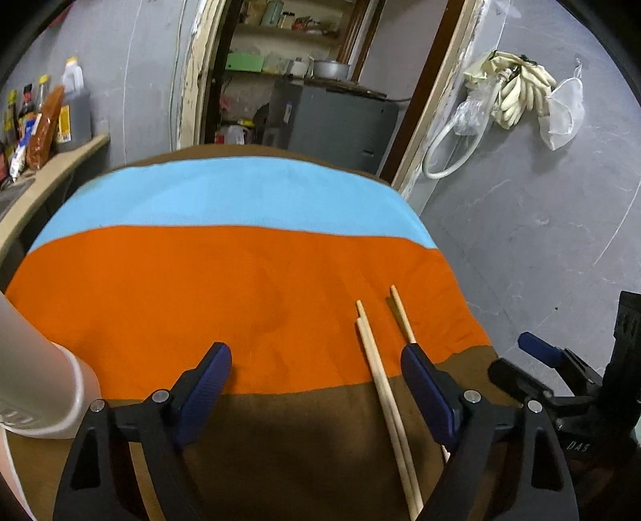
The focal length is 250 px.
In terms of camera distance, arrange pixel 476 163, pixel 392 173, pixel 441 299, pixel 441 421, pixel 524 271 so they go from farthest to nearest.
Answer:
1. pixel 392 173
2. pixel 476 163
3. pixel 524 271
4. pixel 441 299
5. pixel 441 421

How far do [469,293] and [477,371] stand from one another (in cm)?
61.3

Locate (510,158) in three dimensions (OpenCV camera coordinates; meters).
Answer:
(0.564, -0.351, 0.482)

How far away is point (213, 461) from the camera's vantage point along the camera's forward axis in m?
0.095

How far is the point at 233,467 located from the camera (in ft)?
0.316

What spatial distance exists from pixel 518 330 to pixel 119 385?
2.638ft

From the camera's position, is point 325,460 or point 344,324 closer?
point 325,460

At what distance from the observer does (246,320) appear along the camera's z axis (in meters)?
0.162

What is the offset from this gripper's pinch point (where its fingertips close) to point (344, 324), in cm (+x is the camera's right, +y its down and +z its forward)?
(2.1, -0.1, 5.3)

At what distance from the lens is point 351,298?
0.203 meters

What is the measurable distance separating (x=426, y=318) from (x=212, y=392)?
0.628ft

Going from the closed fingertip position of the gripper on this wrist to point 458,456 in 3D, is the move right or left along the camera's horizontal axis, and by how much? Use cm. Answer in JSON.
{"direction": "right", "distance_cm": 3.8}

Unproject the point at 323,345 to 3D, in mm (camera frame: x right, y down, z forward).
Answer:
(4, 46, 166)

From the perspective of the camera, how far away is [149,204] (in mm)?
202

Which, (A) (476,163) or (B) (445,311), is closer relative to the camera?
(B) (445,311)

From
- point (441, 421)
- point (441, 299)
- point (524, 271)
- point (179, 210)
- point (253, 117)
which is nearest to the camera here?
point (441, 421)

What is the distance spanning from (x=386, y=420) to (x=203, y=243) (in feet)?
0.639

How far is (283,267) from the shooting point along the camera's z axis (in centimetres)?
20.3

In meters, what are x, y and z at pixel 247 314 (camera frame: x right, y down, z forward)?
(-0.048, 0.024, 0.166)

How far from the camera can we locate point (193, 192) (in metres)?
0.231

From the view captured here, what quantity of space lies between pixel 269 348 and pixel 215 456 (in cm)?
7.8

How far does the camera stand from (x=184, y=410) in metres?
0.065

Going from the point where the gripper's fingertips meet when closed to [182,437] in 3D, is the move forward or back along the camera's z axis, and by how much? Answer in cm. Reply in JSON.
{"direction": "back", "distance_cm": 7.2}

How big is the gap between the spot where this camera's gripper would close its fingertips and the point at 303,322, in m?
0.045

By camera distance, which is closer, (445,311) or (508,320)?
(445,311)

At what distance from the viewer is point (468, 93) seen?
0.483 meters

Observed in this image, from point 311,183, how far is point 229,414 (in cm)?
28.1
